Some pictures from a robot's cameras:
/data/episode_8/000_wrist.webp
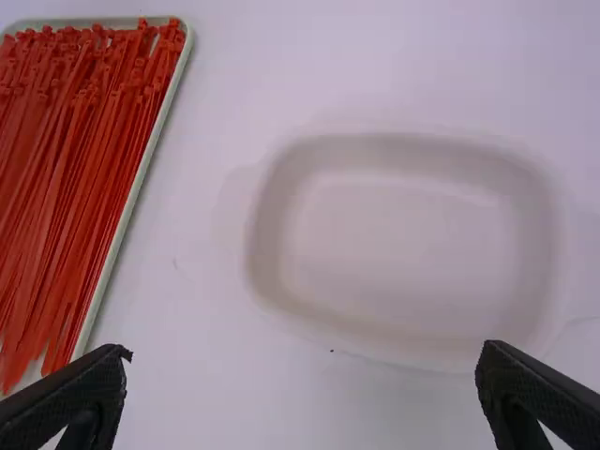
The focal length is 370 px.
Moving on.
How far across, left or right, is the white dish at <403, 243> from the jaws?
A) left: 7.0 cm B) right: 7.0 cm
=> B
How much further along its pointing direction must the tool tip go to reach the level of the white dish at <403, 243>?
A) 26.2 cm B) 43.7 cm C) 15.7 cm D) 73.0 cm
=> C
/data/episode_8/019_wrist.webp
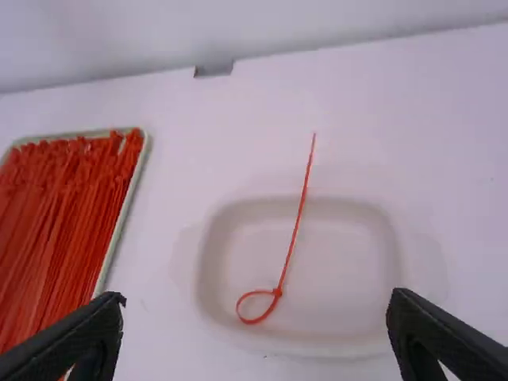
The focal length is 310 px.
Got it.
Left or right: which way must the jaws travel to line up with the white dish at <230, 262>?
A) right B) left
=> B
